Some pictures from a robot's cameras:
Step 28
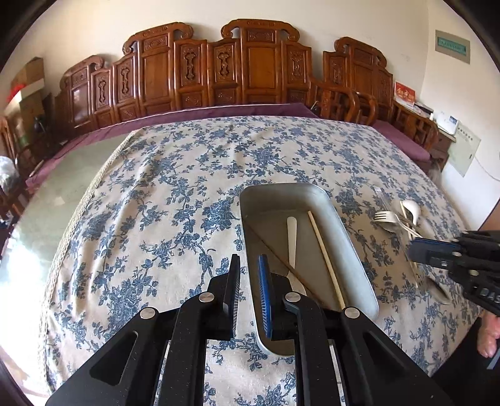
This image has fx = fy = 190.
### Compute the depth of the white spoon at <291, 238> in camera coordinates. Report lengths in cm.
25.8 centimeters

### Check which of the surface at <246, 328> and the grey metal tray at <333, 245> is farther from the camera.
The grey metal tray at <333, 245>

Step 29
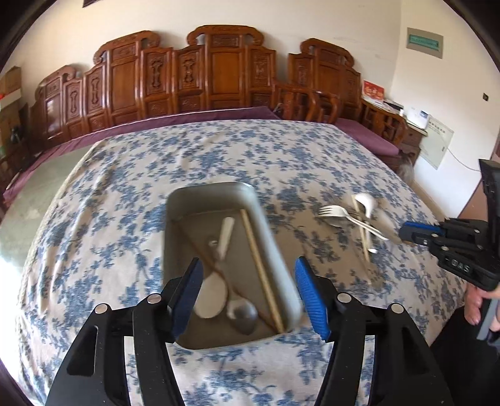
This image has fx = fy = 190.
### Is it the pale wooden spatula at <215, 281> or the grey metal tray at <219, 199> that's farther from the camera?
The grey metal tray

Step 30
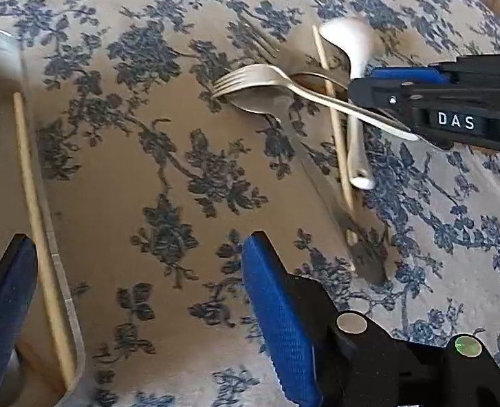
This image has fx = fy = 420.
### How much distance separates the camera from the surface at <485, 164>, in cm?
28.2 centimeters

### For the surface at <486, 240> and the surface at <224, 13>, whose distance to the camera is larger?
The surface at <224, 13>

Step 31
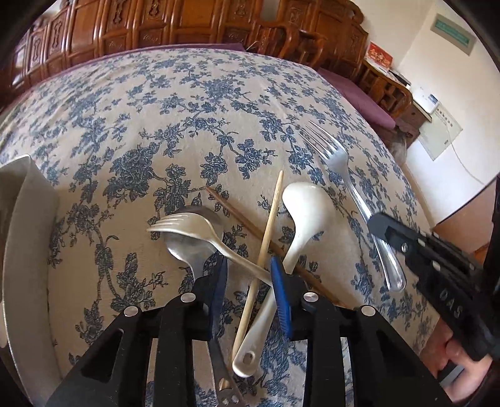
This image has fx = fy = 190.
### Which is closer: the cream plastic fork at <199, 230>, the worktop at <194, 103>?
The cream plastic fork

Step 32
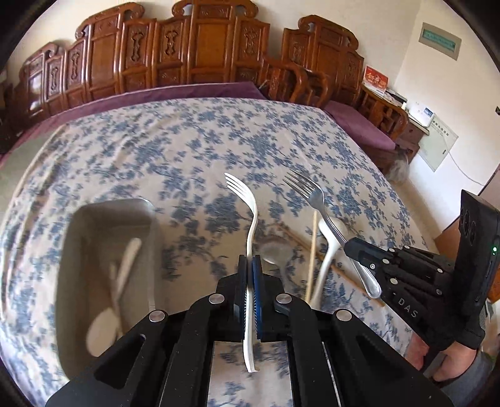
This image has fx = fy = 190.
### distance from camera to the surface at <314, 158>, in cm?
39.0 centimeters

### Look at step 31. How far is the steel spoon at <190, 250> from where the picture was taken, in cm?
11.7 centimeters

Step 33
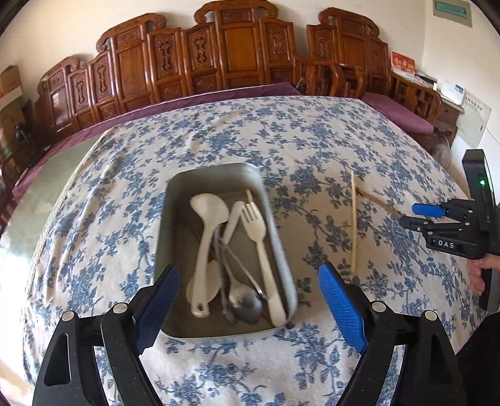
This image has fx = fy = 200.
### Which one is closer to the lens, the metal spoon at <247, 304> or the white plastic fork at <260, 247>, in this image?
The metal spoon

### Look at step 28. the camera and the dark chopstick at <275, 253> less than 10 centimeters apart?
No

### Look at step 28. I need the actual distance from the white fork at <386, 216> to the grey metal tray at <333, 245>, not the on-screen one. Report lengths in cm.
13.6 centimeters

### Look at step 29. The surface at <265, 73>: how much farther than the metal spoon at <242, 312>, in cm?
87.8 centimeters

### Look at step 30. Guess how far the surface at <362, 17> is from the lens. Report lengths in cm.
35.1 centimeters

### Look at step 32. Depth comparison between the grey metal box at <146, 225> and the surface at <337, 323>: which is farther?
The grey metal box at <146, 225>

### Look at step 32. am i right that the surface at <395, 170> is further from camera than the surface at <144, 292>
Yes

